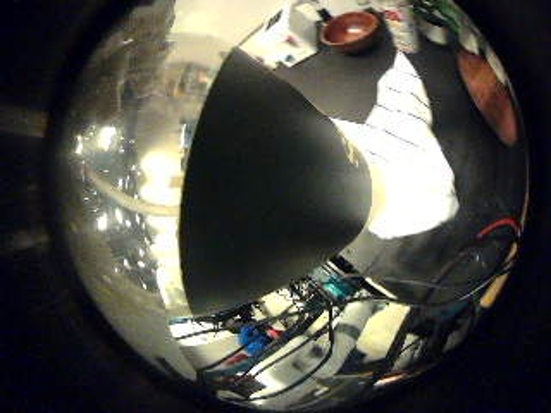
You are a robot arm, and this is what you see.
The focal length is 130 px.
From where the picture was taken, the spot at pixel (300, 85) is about 0.448 m away.
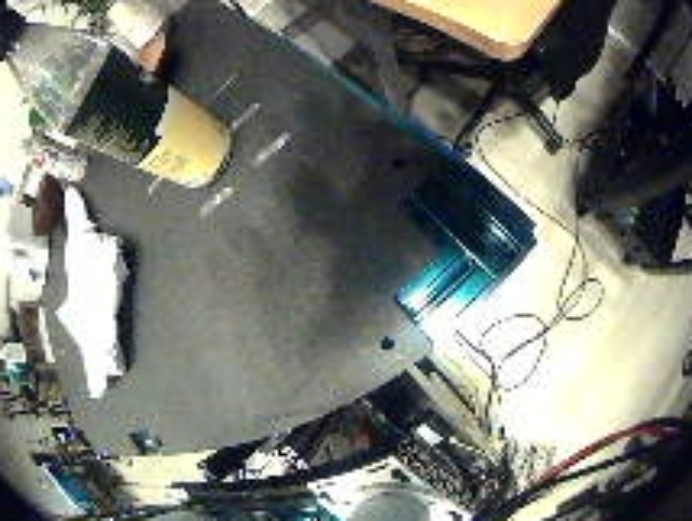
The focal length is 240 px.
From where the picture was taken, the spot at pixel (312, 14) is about 0.575 m away.
